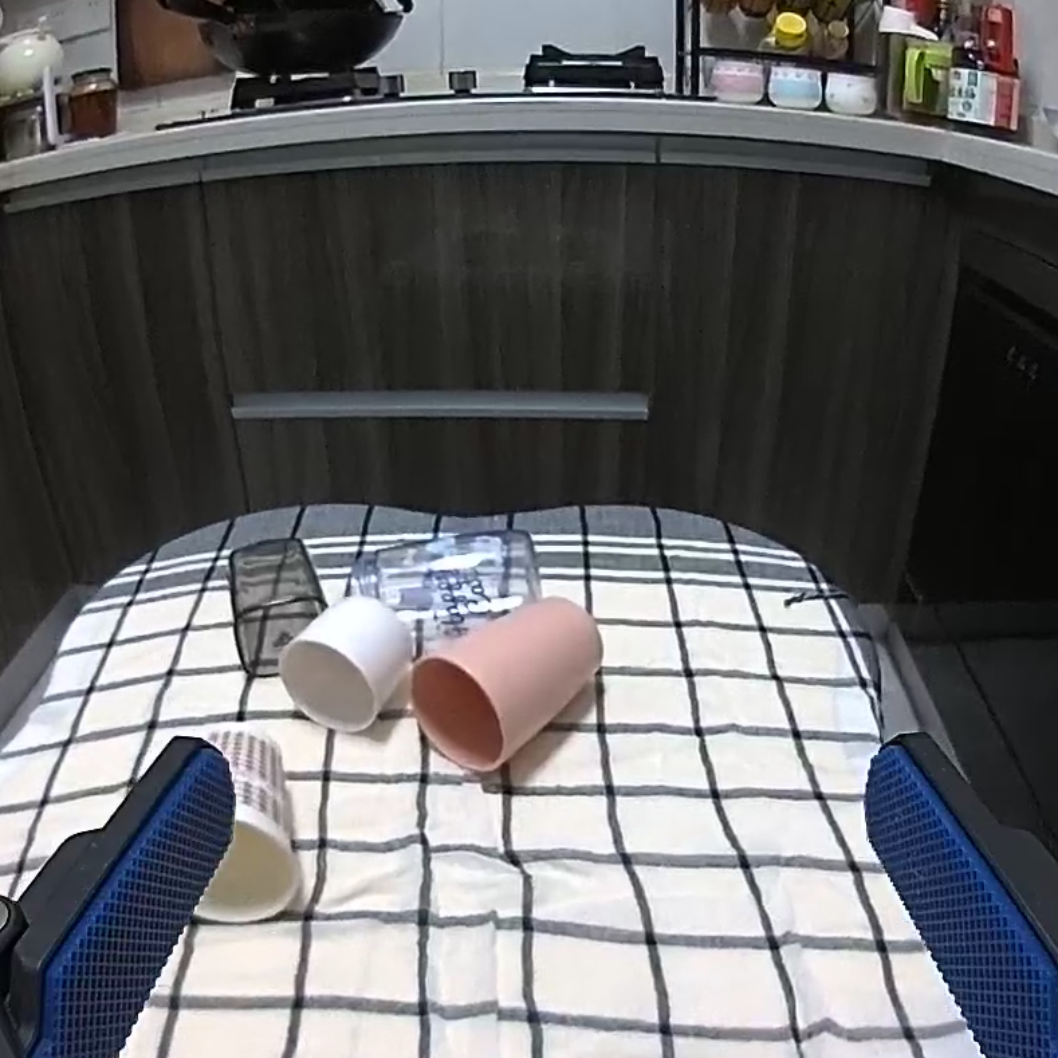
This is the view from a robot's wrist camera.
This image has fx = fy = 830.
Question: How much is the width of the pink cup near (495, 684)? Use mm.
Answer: Something like 67 mm.

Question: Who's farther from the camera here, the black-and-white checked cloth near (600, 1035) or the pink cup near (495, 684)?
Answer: The pink cup, I'd say.

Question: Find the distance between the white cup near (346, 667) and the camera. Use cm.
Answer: About 45.8 cm from the camera.

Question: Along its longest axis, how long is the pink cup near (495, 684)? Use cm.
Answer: Around 11.9 cm, longest side.

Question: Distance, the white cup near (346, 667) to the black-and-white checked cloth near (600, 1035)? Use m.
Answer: It comes to 0.247 m.

